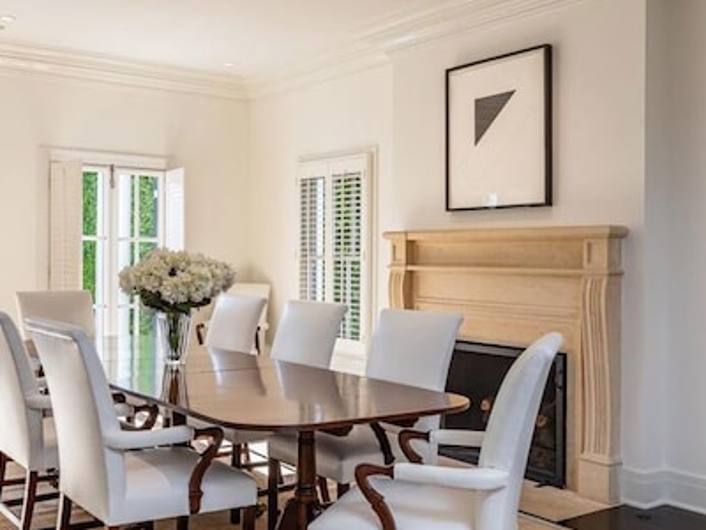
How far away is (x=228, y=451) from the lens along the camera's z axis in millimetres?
5214

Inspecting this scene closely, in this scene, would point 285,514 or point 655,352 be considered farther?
point 655,352

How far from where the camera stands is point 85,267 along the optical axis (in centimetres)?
693

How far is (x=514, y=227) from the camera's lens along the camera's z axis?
16.6 ft

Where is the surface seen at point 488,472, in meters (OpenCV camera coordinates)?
(0.36, 0.56, 2.37)

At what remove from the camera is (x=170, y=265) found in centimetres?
372

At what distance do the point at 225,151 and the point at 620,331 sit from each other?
4307 mm

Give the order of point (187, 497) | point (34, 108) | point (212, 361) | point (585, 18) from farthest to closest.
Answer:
point (34, 108), point (585, 18), point (212, 361), point (187, 497)

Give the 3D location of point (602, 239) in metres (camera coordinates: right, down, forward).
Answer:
(1.24, -0.13, 4.45)

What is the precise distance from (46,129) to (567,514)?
4800 mm

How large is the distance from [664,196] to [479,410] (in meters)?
1.60

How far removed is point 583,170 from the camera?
4.77 m

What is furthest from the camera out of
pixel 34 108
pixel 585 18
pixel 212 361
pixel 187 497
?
pixel 34 108

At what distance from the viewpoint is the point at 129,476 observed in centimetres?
285

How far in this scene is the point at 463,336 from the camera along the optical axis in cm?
531

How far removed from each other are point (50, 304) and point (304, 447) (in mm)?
2851

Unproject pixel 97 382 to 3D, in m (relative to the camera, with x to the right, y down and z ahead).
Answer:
(-0.80, 0.37, 2.69)

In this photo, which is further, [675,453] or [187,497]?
[675,453]

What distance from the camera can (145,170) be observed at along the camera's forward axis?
23.8ft

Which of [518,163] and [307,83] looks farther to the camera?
[307,83]

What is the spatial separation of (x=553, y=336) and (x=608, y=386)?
6.91 feet

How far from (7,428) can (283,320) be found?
146 centimetres

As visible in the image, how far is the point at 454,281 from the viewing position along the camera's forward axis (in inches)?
212
